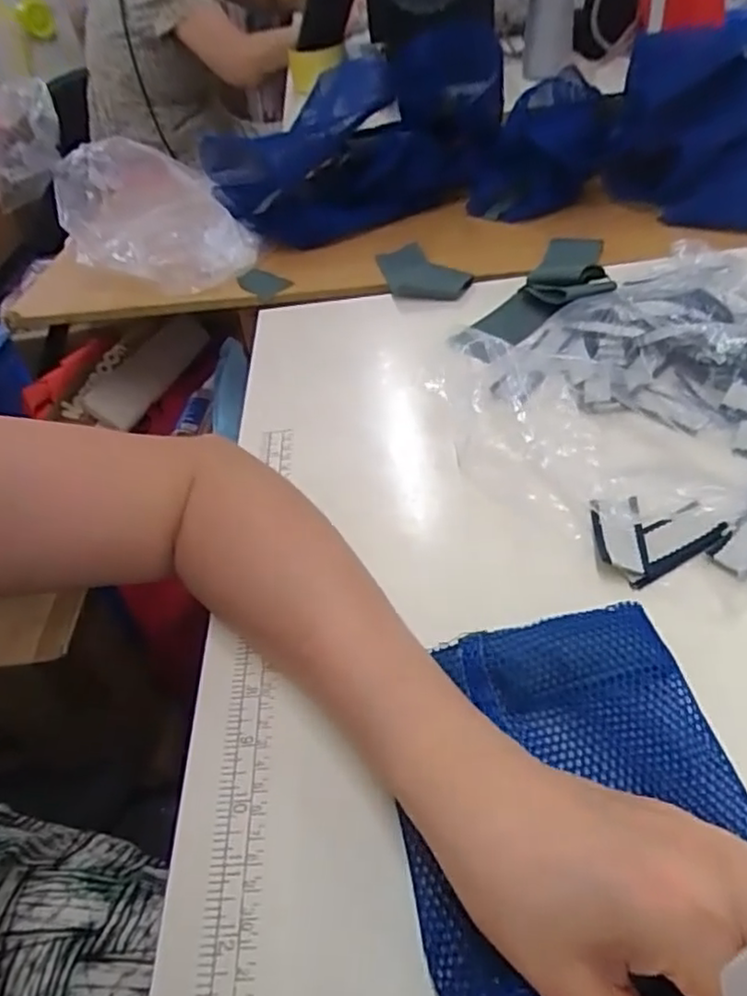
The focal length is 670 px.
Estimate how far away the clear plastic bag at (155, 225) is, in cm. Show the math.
Edge pixels: (53, 187), (258, 248)
Real size: about 19.9 cm
Apparent size = sqrt((258 - 53)^2 + (248 - 187)^2) = 214 px
Distance = focal length * real size / apparent size = 670 * 19.9 / 214 = 62.3 cm
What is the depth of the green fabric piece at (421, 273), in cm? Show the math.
Edge pixels: (378, 254), (457, 299)
Real size: about 8.2 cm
Apparent size = sqrt((457 - 378)^2 + (299 - 254)^2) = 91 px
Distance = focal length * real size / apparent size = 670 * 8.2 / 91 = 60.4 cm
